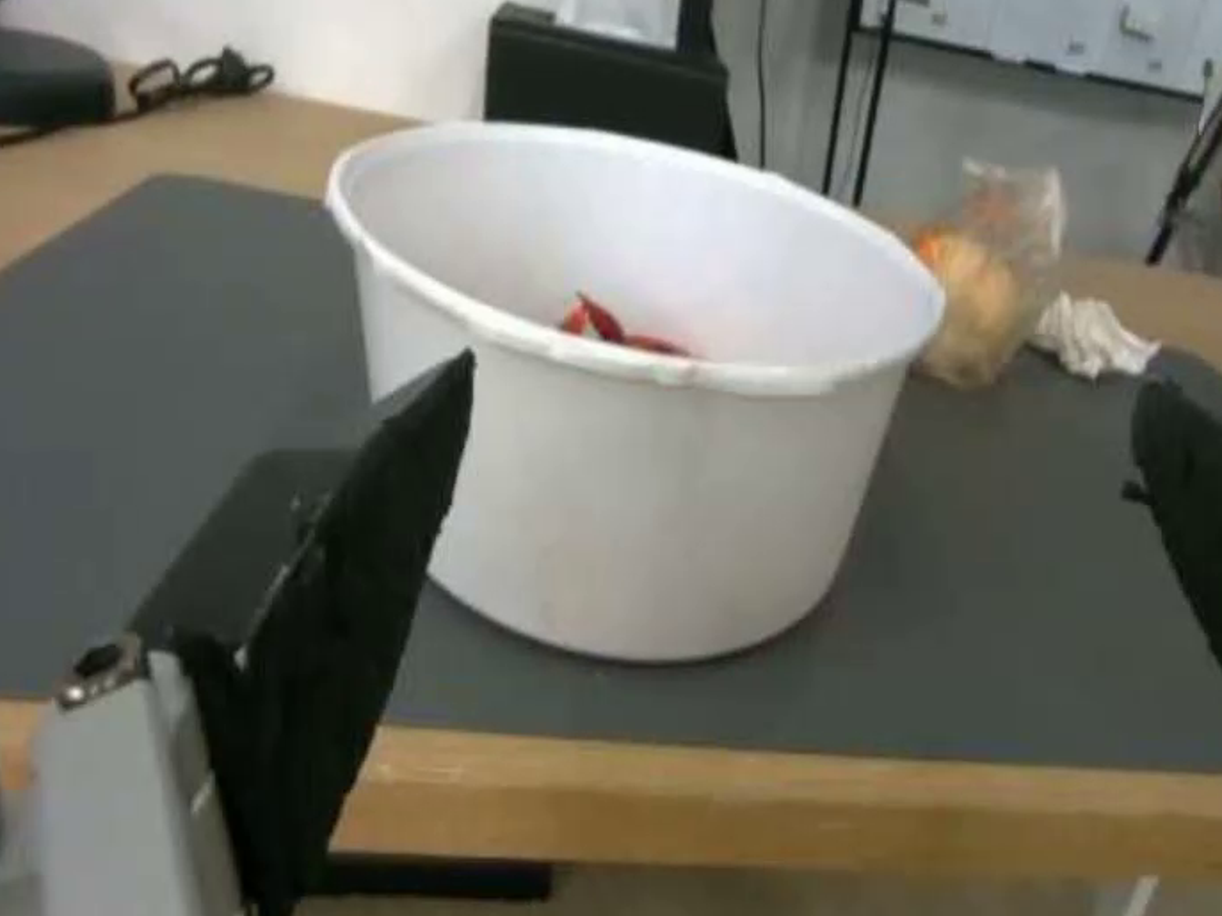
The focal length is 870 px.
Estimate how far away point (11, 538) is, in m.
0.276
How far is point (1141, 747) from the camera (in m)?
0.317
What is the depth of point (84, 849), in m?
0.063
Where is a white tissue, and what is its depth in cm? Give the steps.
Pixel: (1082, 331)
Edge pixels: (1070, 372), (1113, 314)
Size in pixels = sqrt((1113 - 1070)^2 + (372 - 314)^2) = 72 px
Real size ≈ 4.8 cm
Depth = focal length * real size / size in pixels = 870 * 4.8 / 72 = 58.0 cm
